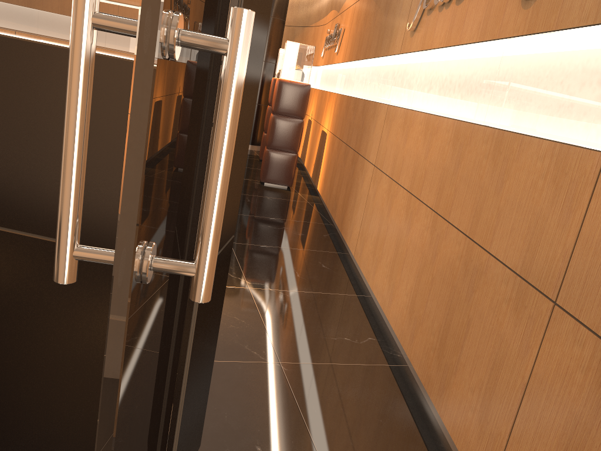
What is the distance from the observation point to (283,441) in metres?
2.24

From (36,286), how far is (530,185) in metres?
1.76

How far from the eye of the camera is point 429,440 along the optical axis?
244 cm

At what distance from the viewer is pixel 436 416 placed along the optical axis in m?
2.62

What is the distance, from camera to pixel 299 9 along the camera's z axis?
10747mm

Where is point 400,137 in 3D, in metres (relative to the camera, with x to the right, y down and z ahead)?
(0.73, -0.64, 3.81)

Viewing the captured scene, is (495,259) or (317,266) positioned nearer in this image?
(495,259)

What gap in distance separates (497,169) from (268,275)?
2.23 metres

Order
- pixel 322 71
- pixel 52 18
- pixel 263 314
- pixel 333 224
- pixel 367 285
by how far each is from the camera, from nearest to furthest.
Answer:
pixel 52 18 < pixel 263 314 < pixel 367 285 < pixel 333 224 < pixel 322 71

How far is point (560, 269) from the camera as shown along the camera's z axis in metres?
1.75

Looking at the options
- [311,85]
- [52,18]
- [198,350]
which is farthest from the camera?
[311,85]

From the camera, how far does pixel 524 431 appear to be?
5.93ft

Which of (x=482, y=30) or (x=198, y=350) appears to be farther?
(x=482, y=30)

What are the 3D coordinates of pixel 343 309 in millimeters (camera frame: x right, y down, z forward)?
(304, 603, 3724)

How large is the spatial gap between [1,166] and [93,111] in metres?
0.31

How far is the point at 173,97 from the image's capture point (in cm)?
59

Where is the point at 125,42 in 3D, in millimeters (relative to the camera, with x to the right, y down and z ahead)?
(-440, -459, 1307)

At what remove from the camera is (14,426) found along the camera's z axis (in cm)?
162

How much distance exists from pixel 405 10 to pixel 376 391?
9.95 ft

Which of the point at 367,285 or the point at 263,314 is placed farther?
the point at 367,285

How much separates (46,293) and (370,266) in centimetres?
287

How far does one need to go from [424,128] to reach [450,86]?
1.24ft

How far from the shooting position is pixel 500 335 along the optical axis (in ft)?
6.73
